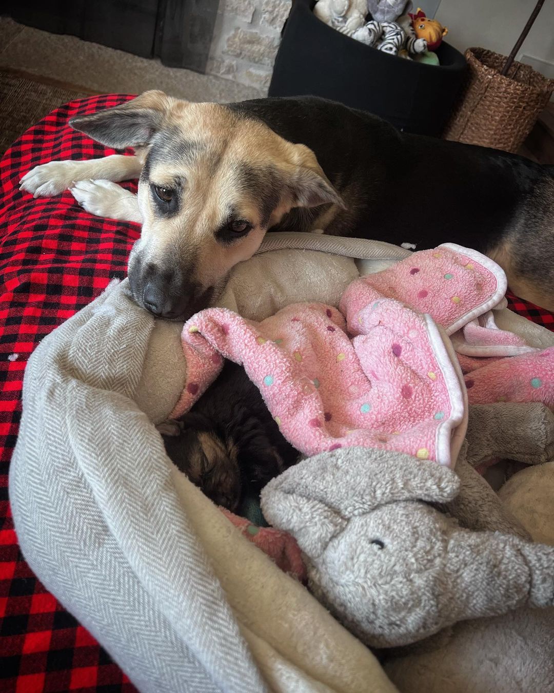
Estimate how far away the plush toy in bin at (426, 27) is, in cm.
123.3
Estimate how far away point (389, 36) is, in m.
1.18
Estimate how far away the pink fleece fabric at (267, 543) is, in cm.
38.6
